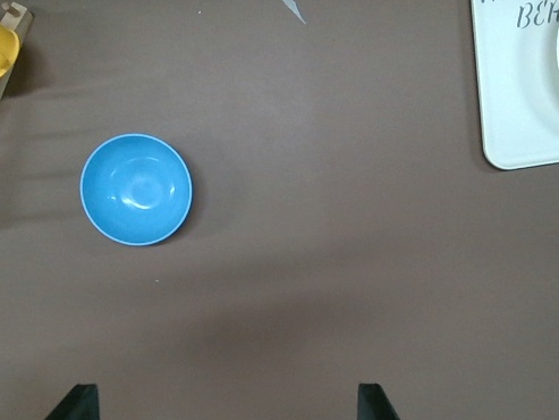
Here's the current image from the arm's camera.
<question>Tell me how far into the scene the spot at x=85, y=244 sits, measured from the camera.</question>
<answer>The spot at x=85, y=244 sits 0.576 metres from the camera.</answer>
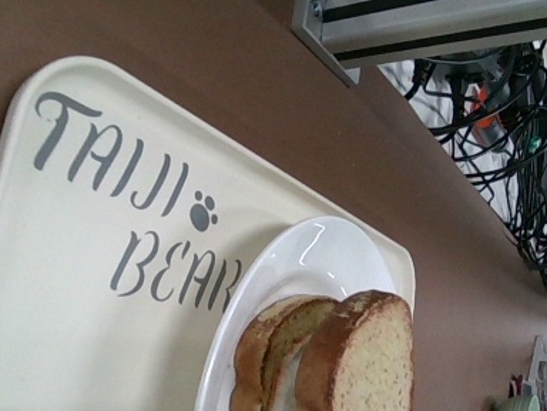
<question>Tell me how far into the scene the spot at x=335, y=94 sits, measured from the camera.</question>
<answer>The spot at x=335, y=94 sits 0.396 metres from the camera.</answer>
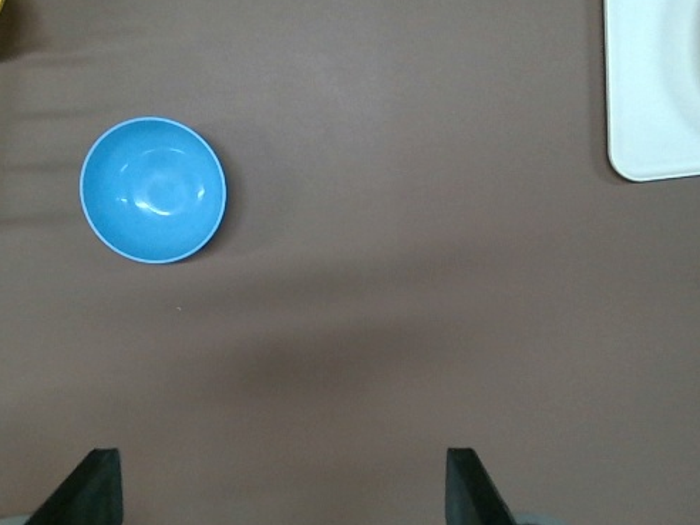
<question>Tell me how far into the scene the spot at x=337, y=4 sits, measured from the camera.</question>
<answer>The spot at x=337, y=4 sits 0.531 metres from the camera.</answer>
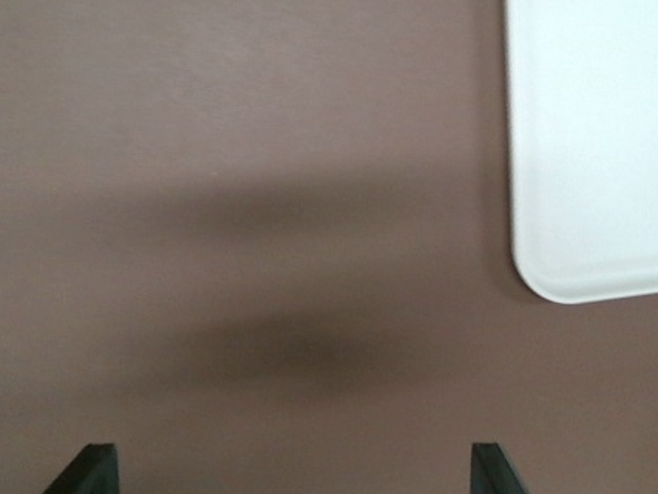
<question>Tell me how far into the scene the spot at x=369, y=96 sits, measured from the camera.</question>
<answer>The spot at x=369, y=96 sits 0.304 metres from the camera.</answer>
